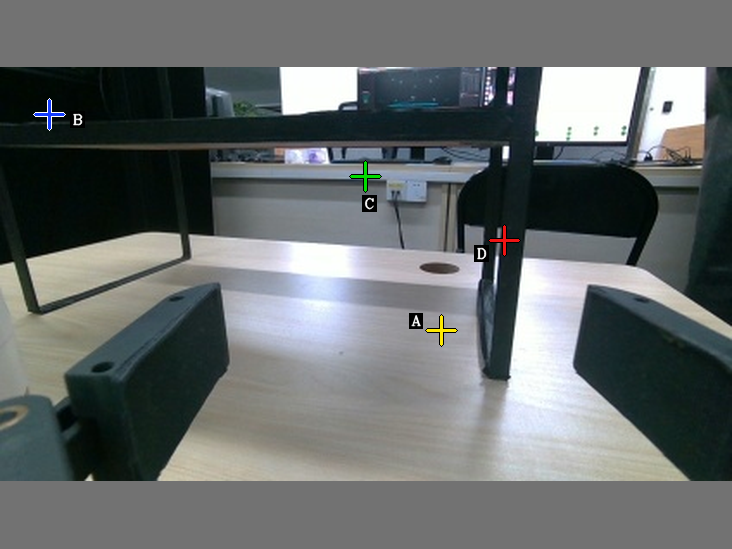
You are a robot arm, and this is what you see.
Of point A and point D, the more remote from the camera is point A.
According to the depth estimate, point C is 1.635 m from the camera.
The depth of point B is 1.260 m.
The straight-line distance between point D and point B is 1.616 m.
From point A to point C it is 1.345 m.
